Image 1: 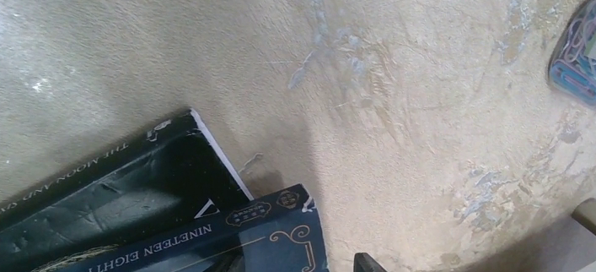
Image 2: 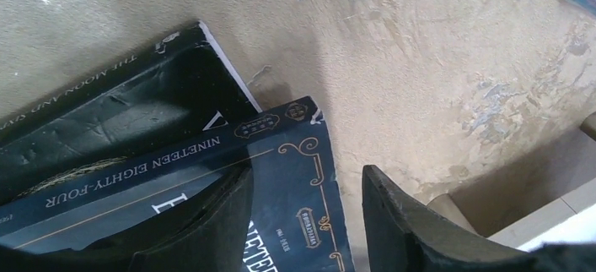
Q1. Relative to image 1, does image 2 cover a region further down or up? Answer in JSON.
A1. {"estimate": "down"}

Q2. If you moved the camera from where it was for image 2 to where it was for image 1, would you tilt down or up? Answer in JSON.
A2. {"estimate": "up"}

